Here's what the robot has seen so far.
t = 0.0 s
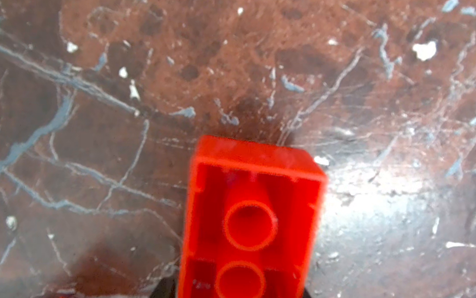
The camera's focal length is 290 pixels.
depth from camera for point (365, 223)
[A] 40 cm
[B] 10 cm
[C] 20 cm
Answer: B
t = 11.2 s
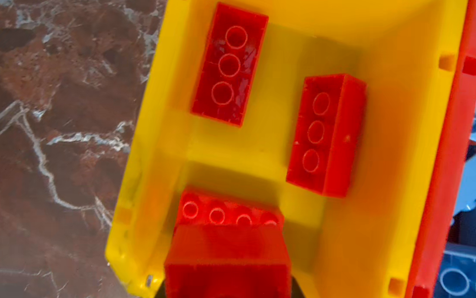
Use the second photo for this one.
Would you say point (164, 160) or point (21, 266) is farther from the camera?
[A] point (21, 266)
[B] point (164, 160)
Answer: A
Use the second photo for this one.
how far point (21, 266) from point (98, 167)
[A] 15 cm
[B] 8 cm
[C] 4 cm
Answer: B
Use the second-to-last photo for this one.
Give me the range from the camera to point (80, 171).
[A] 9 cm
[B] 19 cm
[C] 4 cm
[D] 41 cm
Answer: A
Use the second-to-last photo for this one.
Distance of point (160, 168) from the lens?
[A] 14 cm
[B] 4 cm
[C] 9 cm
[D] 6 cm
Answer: C
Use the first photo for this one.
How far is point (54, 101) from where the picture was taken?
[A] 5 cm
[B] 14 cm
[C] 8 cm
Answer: C
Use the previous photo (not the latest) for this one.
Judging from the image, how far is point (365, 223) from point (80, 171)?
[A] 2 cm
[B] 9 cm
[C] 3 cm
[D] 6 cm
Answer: B
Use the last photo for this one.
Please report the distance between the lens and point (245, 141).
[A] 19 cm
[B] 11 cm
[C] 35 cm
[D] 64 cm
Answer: A
